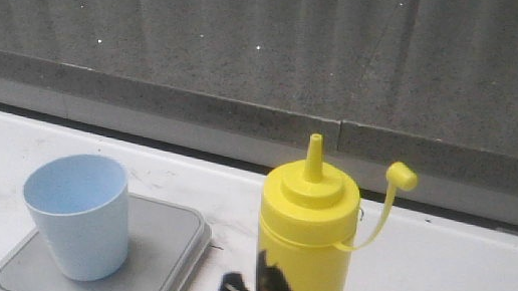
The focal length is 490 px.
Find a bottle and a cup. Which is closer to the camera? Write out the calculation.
Bottle: pixel (309, 213), depth ≈ 29.2 cm
Cup: pixel (77, 195), depth ≈ 40.0 cm
Comparison: 29.2 < 40.0
Closer: bottle
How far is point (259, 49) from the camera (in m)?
0.662
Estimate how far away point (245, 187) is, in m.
0.575
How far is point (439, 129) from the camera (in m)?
0.505
